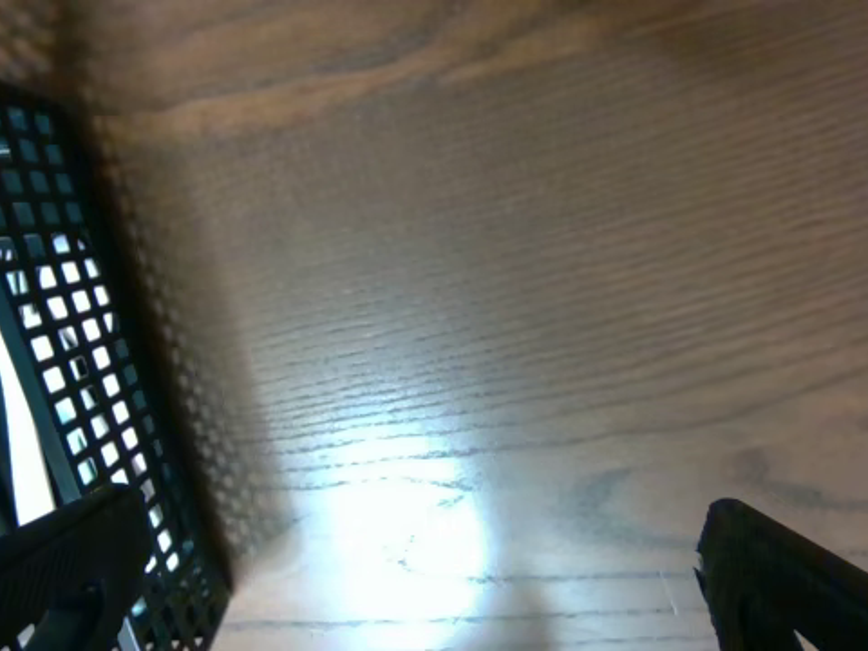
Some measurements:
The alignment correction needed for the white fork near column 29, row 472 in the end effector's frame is 197 mm to the left and 119 mm down.
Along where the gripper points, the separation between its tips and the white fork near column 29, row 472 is 162 mm.
